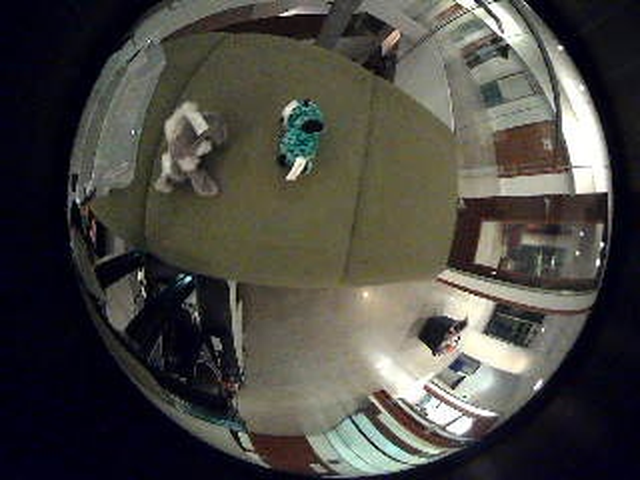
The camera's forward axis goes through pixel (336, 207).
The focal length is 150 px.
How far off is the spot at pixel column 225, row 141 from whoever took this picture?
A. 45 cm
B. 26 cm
B.
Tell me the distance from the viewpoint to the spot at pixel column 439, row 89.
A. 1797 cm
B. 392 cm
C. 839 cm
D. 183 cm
D.
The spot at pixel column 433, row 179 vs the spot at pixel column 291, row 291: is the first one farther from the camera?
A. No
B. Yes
A.
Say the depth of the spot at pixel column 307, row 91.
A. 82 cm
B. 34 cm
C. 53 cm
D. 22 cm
B.
